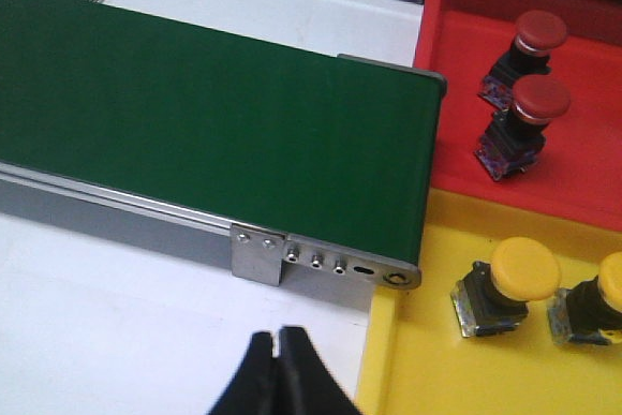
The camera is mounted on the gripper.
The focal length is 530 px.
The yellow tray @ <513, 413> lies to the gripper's right.
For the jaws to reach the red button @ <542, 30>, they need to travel 0.186 m right, 0.069 m up and 0.312 m forward.
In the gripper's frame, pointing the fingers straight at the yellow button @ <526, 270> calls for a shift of 0.131 m right and 0.052 m down.
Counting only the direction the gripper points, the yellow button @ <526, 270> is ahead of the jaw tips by 0.163 m.
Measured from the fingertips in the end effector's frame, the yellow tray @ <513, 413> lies 0.139 m right, 0.147 m down and 0.165 m forward.
